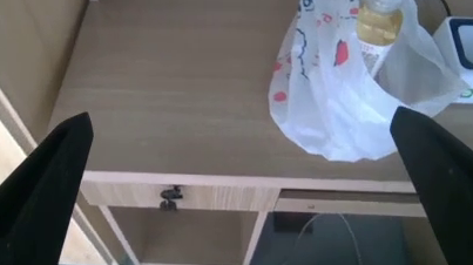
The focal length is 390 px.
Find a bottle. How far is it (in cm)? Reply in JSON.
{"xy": [380, 14], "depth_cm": 40.1}
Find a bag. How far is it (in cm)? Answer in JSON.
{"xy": [333, 108], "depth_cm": 42.5}
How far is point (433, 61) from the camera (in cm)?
50.5
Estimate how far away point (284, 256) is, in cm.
109.8
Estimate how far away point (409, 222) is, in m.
1.122
